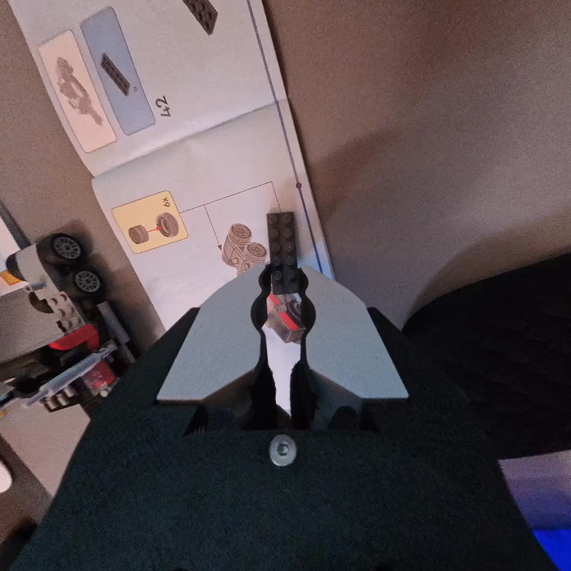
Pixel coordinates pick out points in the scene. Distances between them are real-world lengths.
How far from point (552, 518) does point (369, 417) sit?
0.28 metres

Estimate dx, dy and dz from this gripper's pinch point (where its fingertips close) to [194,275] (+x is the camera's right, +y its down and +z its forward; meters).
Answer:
(-0.061, 0.003, 0.018)

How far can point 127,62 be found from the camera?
12.9 centimetres

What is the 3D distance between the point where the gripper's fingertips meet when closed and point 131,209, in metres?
0.10

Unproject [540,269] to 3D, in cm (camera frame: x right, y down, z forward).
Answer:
(14.2, -0.9, 13.3)

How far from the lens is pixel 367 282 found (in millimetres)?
153

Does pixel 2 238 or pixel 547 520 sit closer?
pixel 2 238

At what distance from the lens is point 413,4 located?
0.367 ft

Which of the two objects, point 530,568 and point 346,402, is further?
point 346,402

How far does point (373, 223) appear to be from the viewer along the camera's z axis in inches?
5.60

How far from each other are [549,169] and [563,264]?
51mm

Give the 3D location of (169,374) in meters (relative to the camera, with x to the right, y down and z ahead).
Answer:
(-0.033, 0.026, 0.069)

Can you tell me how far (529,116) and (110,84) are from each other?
0.728ft

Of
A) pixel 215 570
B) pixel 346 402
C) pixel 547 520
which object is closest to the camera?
pixel 215 570

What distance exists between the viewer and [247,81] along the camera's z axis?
0.13 meters

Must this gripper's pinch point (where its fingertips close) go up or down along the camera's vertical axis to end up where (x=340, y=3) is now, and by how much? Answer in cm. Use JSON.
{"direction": "up", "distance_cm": 12.5}

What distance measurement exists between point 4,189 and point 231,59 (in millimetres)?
168

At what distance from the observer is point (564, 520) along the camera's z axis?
19.4 cm

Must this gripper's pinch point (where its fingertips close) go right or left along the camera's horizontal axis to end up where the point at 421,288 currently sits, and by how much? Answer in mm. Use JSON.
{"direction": "right", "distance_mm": 86}

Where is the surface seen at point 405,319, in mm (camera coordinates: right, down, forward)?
(79, 23, 158)

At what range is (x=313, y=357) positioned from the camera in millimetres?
74

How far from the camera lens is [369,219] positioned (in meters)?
0.14

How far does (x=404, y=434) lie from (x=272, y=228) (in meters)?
0.12

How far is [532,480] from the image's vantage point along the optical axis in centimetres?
18.5

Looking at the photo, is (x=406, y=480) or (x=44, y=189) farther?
(x=44, y=189)

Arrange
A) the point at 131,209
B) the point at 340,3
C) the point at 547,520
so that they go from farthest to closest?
1. the point at 547,520
2. the point at 131,209
3. the point at 340,3

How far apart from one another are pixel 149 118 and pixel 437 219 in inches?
6.87
